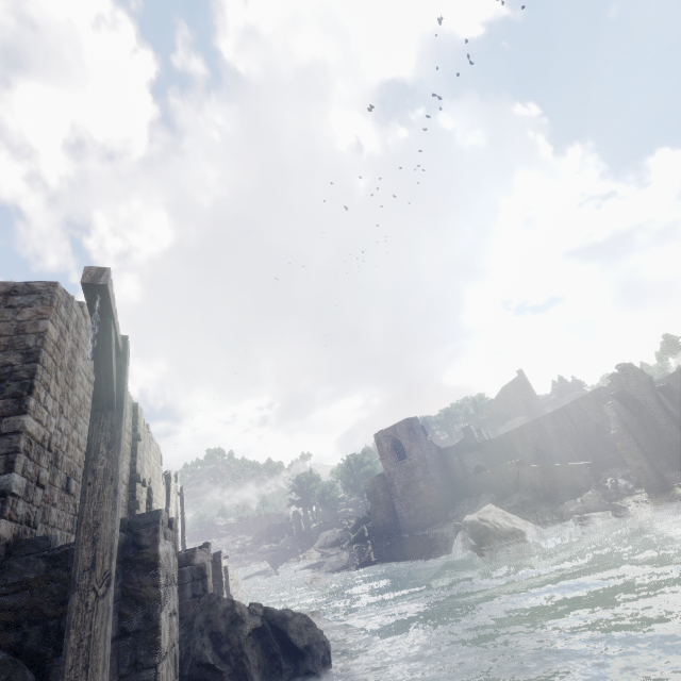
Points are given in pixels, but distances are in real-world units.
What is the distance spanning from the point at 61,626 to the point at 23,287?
6.69 metres

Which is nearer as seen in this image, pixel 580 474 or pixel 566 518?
pixel 566 518

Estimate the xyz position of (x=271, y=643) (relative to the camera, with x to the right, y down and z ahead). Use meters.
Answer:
(-1.83, 8.08, 9.09)

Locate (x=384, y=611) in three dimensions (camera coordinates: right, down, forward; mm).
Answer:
(2422, 14850, 18672)

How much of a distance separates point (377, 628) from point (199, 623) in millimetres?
10244

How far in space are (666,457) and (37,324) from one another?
34.2 metres

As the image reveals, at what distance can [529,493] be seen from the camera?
29.3m

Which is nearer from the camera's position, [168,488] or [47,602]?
[47,602]

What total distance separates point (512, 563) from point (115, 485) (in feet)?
75.4

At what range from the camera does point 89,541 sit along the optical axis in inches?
114

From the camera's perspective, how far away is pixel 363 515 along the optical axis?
154ft

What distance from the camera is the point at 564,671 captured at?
8.84m

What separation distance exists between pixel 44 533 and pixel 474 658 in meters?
12.4

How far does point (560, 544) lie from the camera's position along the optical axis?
21.0 meters

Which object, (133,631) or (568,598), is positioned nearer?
(133,631)

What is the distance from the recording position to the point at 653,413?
81.5 feet

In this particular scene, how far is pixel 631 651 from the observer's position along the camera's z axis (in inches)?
322

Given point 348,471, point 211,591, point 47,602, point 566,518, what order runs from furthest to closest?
point 348,471, point 566,518, point 211,591, point 47,602

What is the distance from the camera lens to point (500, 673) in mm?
9328

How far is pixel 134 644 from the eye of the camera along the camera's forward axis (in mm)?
5305

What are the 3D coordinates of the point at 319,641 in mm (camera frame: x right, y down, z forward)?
(-562, 8145, 9227)

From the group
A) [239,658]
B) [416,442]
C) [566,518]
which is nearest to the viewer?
[239,658]

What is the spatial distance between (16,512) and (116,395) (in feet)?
15.2
